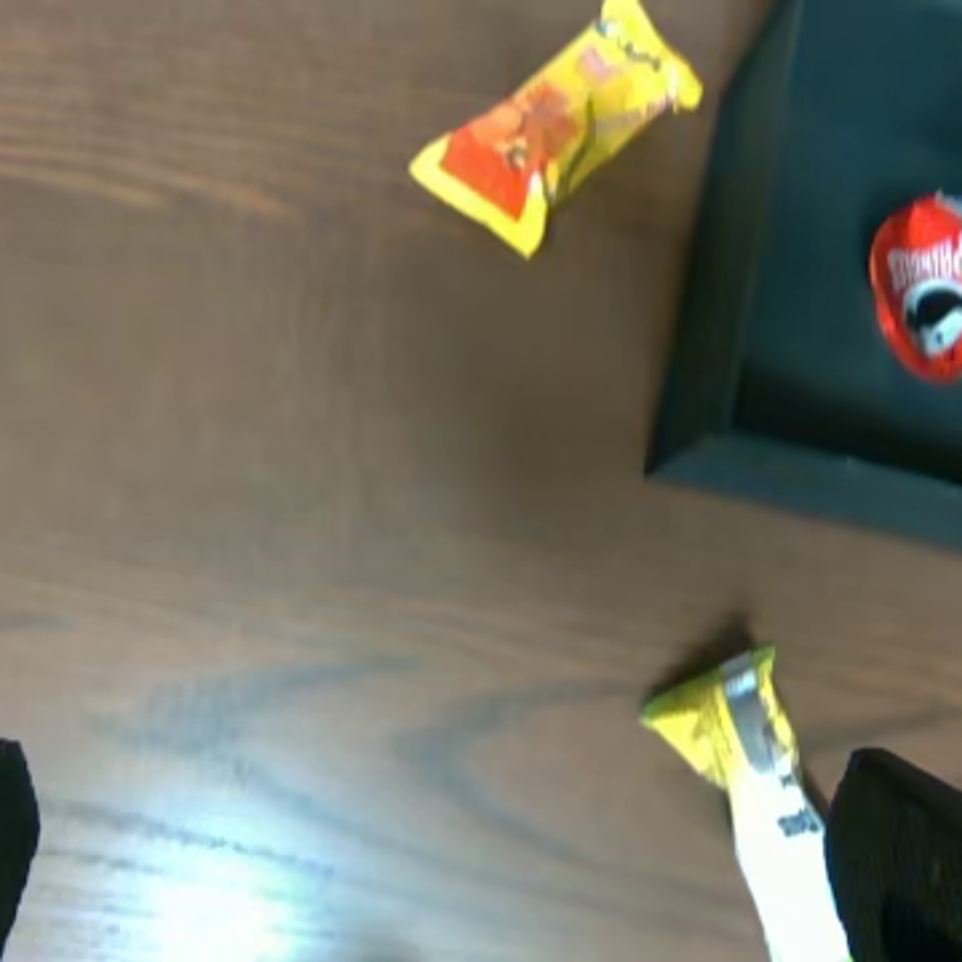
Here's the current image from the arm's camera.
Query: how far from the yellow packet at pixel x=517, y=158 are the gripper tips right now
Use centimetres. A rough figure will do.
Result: around 31 centimetres
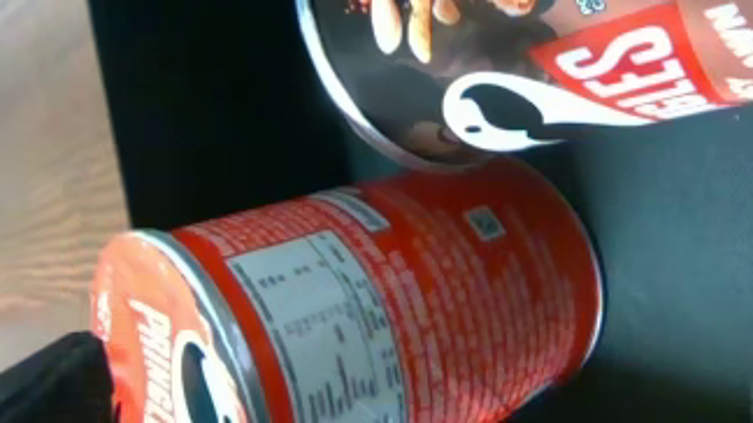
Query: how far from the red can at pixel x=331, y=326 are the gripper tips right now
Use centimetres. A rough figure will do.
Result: around 4 centimetres
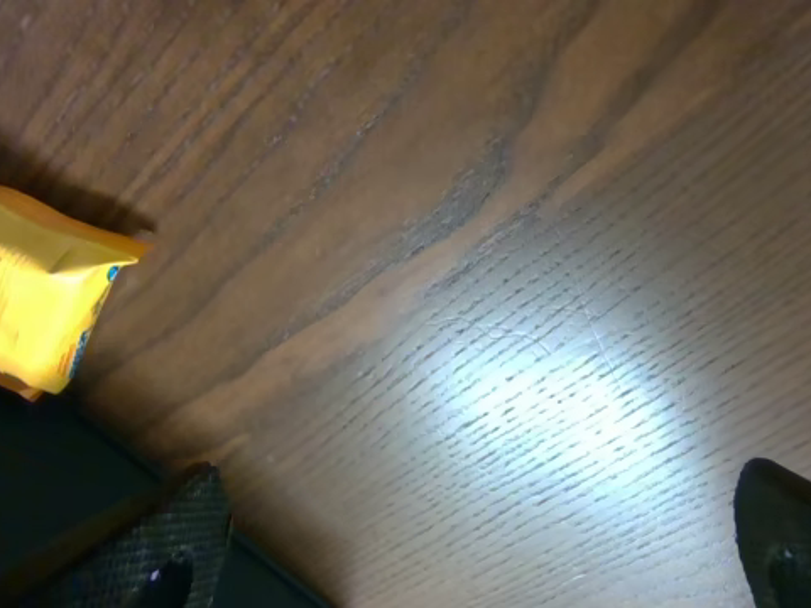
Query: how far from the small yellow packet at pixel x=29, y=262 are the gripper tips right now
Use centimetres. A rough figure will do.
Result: around 15 centimetres
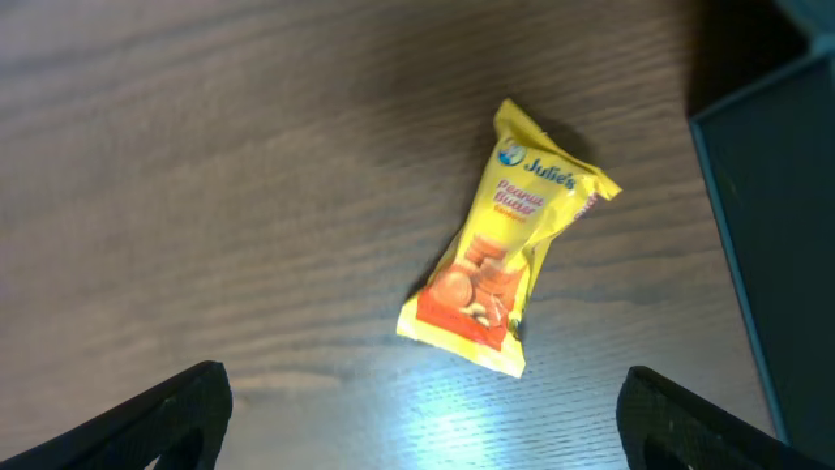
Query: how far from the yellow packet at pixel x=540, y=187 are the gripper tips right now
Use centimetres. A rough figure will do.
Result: around 12 centimetres
